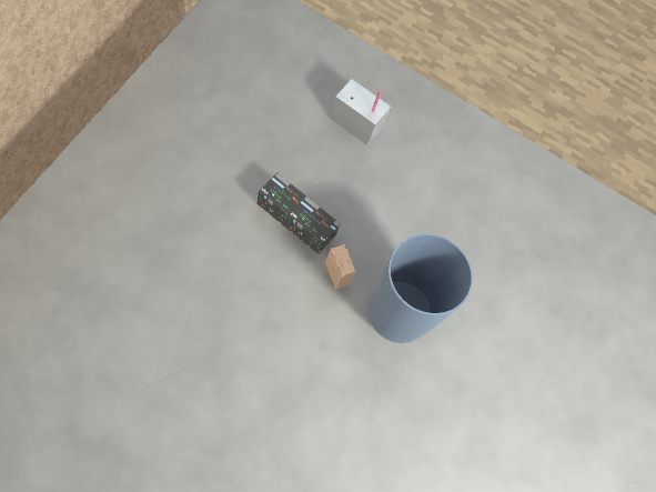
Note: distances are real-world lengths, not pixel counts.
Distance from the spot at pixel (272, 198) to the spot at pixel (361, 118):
17.2 cm
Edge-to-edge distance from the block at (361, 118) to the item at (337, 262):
18.1 cm
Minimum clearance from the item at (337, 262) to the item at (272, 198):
1.4 cm
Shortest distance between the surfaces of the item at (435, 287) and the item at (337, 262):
3.0 cm
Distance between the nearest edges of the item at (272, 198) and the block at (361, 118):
13.6 cm
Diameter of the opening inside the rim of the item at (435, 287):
9.3 cm
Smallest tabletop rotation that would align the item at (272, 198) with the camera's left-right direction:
39 deg
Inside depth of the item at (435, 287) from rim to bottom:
14.4 cm
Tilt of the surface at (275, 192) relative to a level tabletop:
0 deg
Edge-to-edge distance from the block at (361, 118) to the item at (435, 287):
20.3 cm
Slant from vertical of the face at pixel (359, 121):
1 deg
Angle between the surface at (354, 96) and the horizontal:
0 deg
